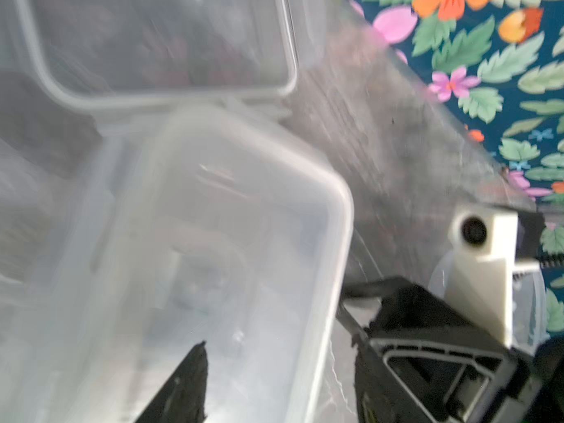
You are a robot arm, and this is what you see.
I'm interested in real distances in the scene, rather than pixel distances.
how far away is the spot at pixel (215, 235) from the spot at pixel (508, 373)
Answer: Best guess: 0.193 metres.
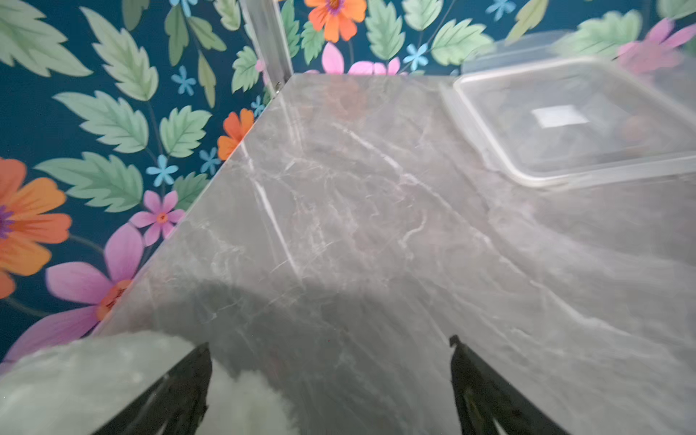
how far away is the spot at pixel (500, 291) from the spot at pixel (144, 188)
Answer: Best guess: 0.356 metres.
